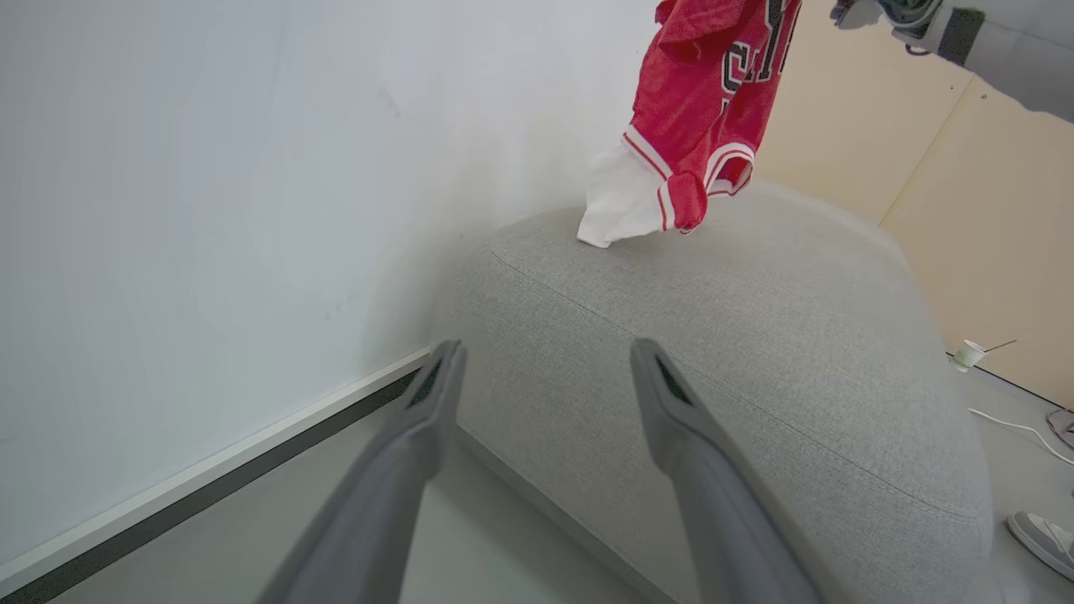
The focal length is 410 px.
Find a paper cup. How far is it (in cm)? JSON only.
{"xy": [969, 354], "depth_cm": 104.5}
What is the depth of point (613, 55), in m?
0.705
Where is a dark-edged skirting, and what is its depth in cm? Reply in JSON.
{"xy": [211, 478], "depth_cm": 44.7}
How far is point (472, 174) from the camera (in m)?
0.578
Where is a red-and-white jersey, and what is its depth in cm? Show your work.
Location: (701, 93)
Opposite edges: (633, 103), (761, 142)
Size in the image = √((761 − 633)² + (142 − 103)²) = 134 px
Physical size ≈ 13.0 cm
Depth = focal length × physical size ÷ size in the image = 410 × 13.0 ÷ 134 = 39.8 cm
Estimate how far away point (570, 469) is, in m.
0.424
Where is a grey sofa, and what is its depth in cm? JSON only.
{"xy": [713, 335], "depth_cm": 37.2}
